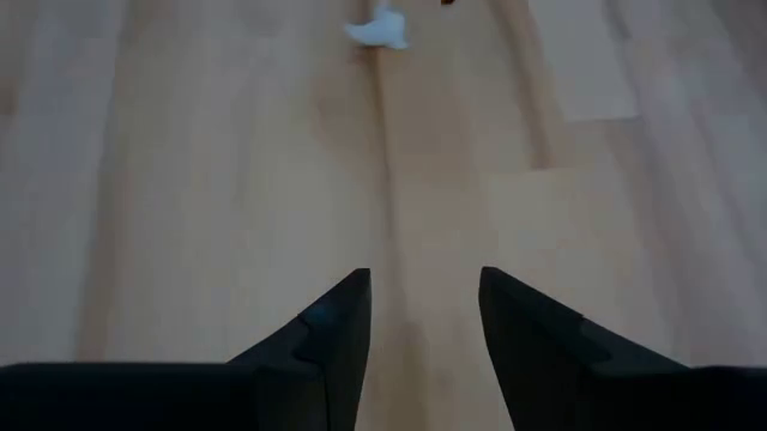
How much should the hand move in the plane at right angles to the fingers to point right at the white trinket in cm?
1.5 to the left and 7.7 up
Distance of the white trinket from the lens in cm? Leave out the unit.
20.7
